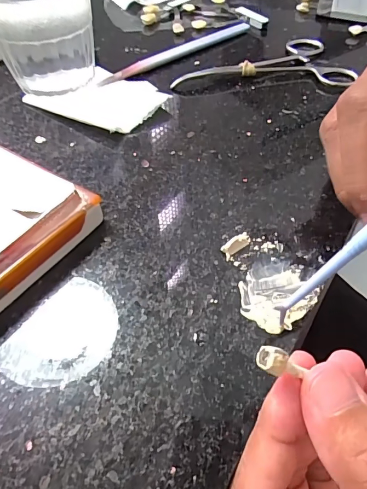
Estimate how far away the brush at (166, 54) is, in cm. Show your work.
Opposite edges: (96, 85), (249, 24)
Actual size across the line of sight ~ 11.5 cm
Apparent size = sqrt((249 - 96)**2 + (85 - 24)**2) = 165 px
Focal length ~ 390 px
Depth = focal length * actual size / apparent size = 390 * 11.5 / 165 = 27.2 cm
